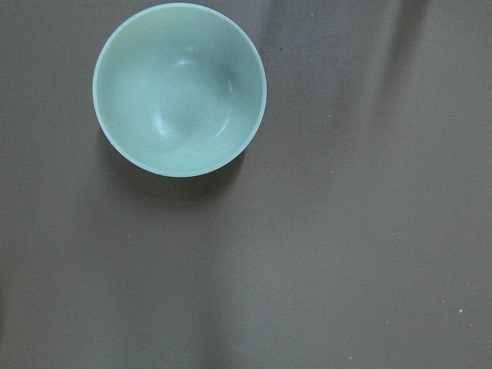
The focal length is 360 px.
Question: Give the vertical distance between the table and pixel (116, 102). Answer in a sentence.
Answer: It's 32 mm up.

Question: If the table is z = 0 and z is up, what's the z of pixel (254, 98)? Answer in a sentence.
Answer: It's 42 mm up.

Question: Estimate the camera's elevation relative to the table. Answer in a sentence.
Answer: It's 335 mm up.

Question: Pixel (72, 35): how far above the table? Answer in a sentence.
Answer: Its height is 0 mm.

